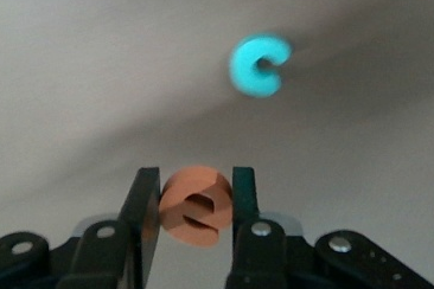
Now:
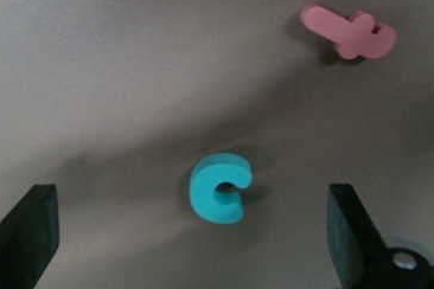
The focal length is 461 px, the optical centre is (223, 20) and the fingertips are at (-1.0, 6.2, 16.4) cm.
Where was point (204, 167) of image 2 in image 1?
[246, 43]
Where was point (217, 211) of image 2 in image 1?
[254, 83]
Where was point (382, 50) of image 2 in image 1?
out of view
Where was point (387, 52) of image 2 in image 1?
out of view
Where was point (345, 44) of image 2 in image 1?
out of view
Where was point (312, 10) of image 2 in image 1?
out of view
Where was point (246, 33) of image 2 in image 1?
out of view
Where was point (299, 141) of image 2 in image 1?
[334, 25]
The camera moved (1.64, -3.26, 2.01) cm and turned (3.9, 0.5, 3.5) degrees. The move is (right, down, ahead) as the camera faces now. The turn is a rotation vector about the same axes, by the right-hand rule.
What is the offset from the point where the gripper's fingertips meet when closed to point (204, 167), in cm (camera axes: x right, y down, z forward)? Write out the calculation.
Same point in image 1: (246, 43)
Lens distortion: small
With the camera's turn undone = (246, 43) rotated by (-3.9, -0.5, -3.5) degrees = (244, 73)
Parallax in y = 73 − 167 = -94 px
Pixels from centre = 73 − 20 = 53 px
Depth = (focal length × move down − pixels from centre × move ahead) / parallax = (461 × (-3.26) − 53 × 2.01) / (-94) = (-1502.86 − 106.53) / (-94) = -1609.39 / (-94) = 17.1 cm
Right of the camera = (x − centre x) × depth / focal length = (204 − 223) × 17.1 / 461 = -0.7 cm
Down from the camera = (y − centre y) × depth / focal length = (167 − 20) × 17.1 / 461 = 5.5 cm
Offset = (right, down, depth) − fingertips = (-0.7, 5.5, 17.1) − (-1.0, 6.2, 16.4) = (0.3, -0.7, 0.7) cm
Between the fingers? maybe
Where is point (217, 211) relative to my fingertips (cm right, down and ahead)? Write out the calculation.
Same point in image 1: (254, 83)
Lens distortion: small
With the camera's turn undone = (254, 83) rotated by (-3.9, -0.5, -3.5) degrees = (255, 113)
Parallax in y = 113 − 211 = -98 px
Pixels from centre = 113 − 20 = 93 px
Depth = (focal length × move down − pixels from centre × move ahead) / parallax = (461 × (-3.26) − 93 × 2.01) / (-98) = (-1502.86 − 186.93) / (-98) = -1689.79 / (-98) = 17.2 cm
Right of the camera = (x − centre x) × depth / focal length = (217 − 223) × 17.2 / 461 = -0.2 cm
Down from the camera = (y − centre y) × depth / focal length = (211 − 20) × 17.2 / 461 = 7.1 cm
Offset = (right, down, depth) − fingertips = (-0.2, 7.1, 17.2) − (-1.0, 6.2, 16.4) = (0.8, 0.9, 0.8) cm
Between the fingers? maybe
